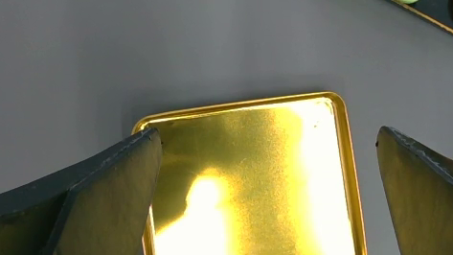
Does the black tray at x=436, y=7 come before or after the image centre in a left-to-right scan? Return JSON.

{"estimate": "after"}

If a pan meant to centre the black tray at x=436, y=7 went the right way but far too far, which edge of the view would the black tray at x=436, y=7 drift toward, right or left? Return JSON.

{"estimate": "left"}

